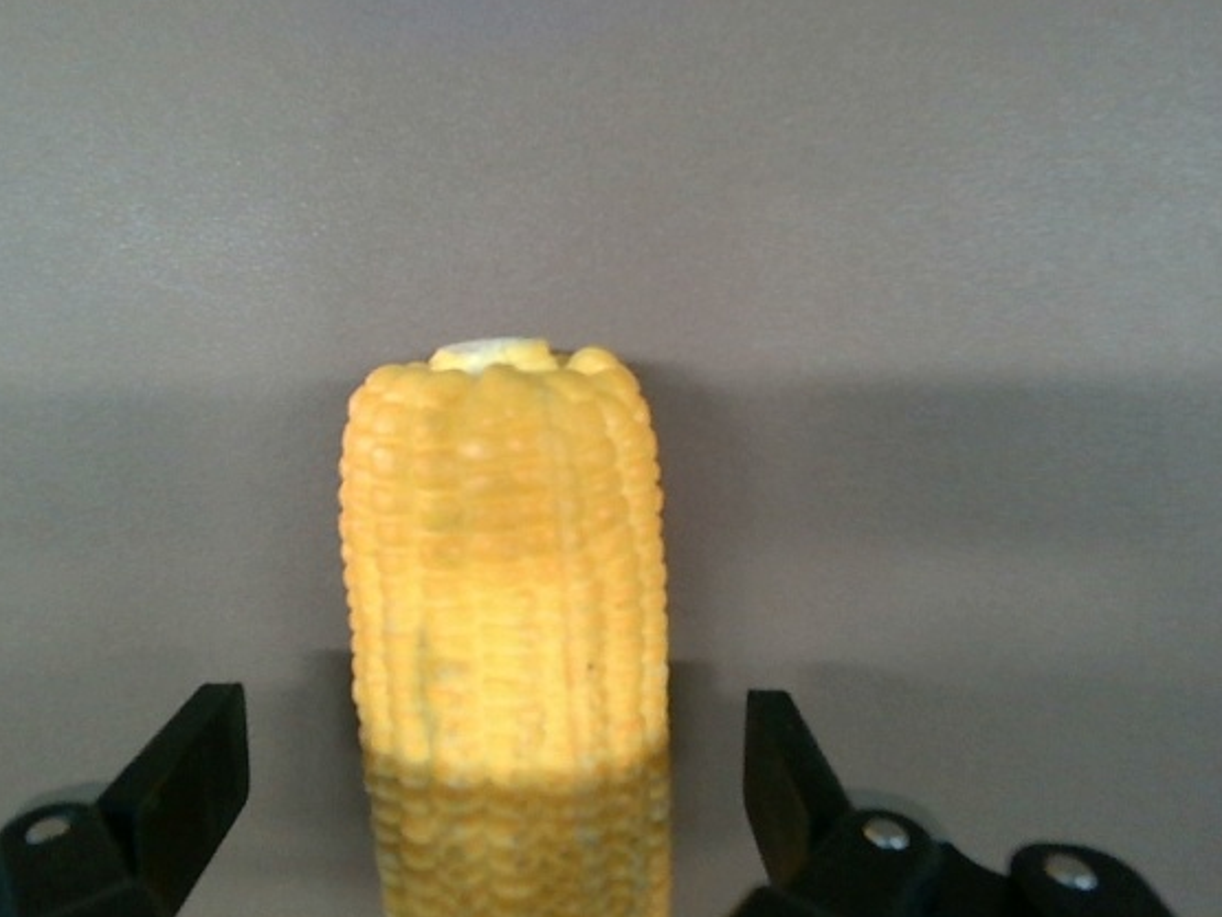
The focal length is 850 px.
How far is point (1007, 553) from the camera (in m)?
0.158
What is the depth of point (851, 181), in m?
0.154
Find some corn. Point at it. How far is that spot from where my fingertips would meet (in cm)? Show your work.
Where the fingertips would meet: pixel (503, 709), depth ≈ 16.4 cm
Corn: pixel (497, 471), depth ≈ 11.9 cm
Forward = object depth - fingertip depth = 11.9 - 16.4 = -4.5 cm
Right of the fingertips ≈ 0.2 cm
Down from the fingertips ≈ -5.0 cm
Distance = √(forward² + right² + down²) = √((-4.5)² + 0.2² + (-5.0)²) = 6.7 cm
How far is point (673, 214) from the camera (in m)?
0.156
